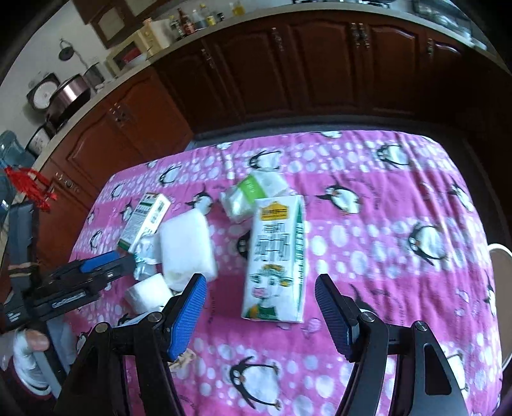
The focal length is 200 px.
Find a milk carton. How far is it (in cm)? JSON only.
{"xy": [274, 293], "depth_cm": 15.1}
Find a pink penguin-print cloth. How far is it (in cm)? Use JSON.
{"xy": [393, 226], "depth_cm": 17.8}
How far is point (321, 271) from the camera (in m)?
0.18
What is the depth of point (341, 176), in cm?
23.0
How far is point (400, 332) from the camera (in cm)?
5.9
